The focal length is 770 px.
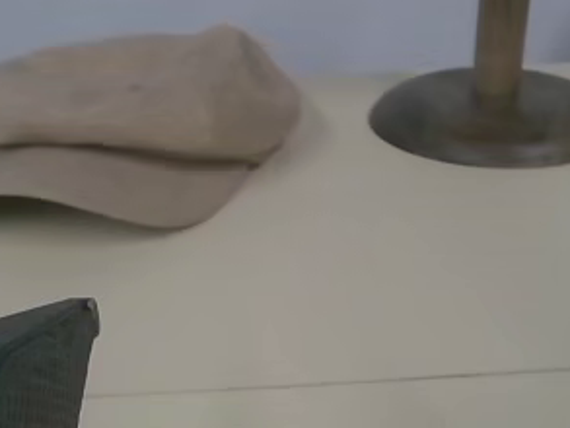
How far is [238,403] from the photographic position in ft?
0.825

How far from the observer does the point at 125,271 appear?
1.125ft

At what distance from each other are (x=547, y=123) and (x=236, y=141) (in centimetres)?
18.7

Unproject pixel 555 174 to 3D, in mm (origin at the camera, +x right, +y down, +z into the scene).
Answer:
(148, -22, 420)

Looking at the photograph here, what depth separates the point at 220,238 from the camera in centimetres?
37.0

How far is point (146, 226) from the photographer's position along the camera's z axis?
0.384 meters

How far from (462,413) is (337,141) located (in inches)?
10.30

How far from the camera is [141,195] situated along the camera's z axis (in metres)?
0.377

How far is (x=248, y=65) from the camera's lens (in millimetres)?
426

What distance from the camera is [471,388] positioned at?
0.824ft

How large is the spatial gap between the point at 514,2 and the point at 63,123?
0.266 meters

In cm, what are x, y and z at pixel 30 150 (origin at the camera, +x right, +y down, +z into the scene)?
(-12.6, -3.1, 38.5)

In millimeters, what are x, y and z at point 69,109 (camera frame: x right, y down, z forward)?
(-106, -51, 384)

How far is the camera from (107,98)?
0.398m

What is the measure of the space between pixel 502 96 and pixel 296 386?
28.7cm

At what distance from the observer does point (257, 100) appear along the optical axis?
0.428m
